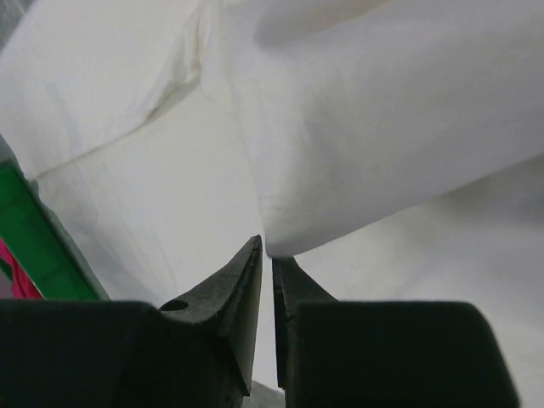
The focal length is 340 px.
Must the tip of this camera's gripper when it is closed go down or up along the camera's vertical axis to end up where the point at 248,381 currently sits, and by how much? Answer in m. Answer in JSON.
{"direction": "down", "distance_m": 0.025}

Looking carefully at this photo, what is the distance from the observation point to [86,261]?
1.655 ft

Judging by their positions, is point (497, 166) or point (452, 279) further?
point (452, 279)

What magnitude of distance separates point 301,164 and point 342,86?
0.122ft

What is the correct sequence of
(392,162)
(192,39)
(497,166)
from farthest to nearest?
(192,39)
(392,162)
(497,166)

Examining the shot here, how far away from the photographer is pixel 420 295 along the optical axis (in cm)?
17.1

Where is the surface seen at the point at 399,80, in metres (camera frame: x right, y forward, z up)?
(0.047, 0.129, 0.047)

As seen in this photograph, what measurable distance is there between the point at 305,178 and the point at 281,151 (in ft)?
0.054

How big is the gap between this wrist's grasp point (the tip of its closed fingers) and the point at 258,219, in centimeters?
6.9

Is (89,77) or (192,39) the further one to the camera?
(89,77)

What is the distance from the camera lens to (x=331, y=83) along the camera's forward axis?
0.139 metres

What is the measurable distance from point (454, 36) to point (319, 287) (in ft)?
0.311

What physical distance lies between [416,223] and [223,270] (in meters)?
0.096

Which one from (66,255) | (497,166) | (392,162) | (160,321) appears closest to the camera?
(160,321)

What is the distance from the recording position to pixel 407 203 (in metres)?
0.151

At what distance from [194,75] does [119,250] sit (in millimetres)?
282

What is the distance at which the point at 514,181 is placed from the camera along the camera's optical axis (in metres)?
0.122

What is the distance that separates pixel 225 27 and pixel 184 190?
0.132 metres

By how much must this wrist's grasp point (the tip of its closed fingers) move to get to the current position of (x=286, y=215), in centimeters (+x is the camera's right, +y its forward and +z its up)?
(0.8, 0.1, 1.3)

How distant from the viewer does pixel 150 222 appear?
30.8 centimetres

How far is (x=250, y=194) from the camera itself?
0.210 m

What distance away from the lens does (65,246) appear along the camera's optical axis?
0.534 metres

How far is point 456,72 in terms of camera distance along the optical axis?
0.118 m

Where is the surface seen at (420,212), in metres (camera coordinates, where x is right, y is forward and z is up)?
(0.063, 0.149, -0.005)

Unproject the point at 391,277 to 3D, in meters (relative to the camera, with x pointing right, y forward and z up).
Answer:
(0.060, 0.176, -0.040)

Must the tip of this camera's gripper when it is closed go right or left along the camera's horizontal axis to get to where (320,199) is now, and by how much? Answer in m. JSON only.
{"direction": "right", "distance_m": 0.024}

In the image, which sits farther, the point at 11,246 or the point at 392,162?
the point at 11,246
